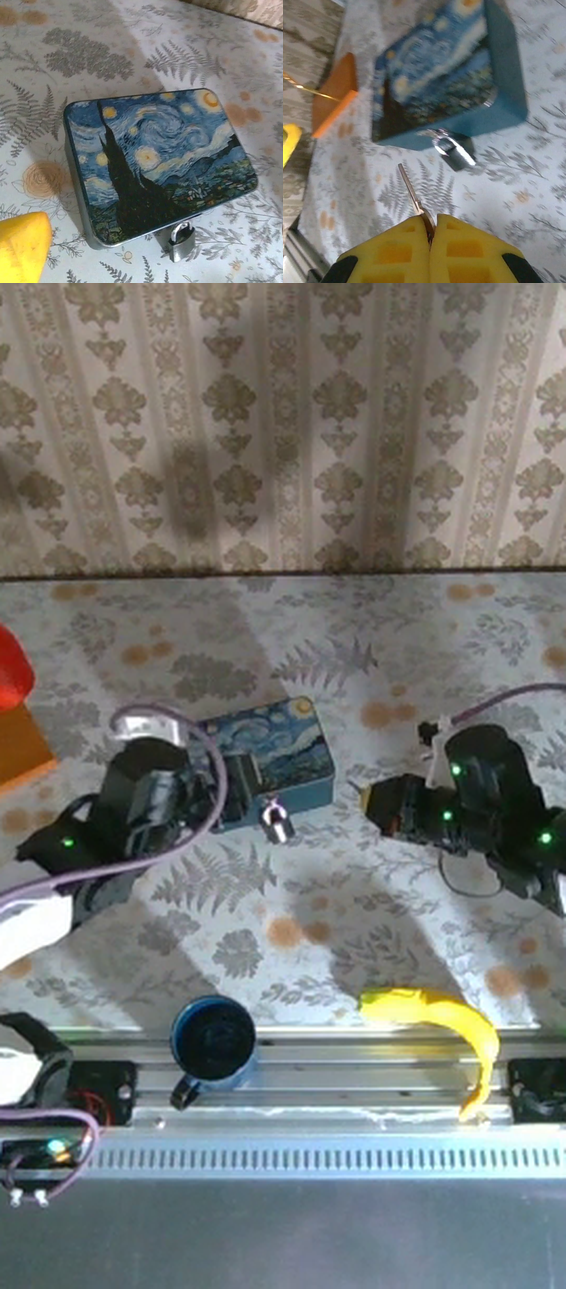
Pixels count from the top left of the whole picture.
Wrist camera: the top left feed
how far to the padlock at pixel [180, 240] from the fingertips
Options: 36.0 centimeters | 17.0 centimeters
17.0 centimeters

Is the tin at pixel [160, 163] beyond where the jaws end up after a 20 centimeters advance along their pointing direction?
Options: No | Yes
No

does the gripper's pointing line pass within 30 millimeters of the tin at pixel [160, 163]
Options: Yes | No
No

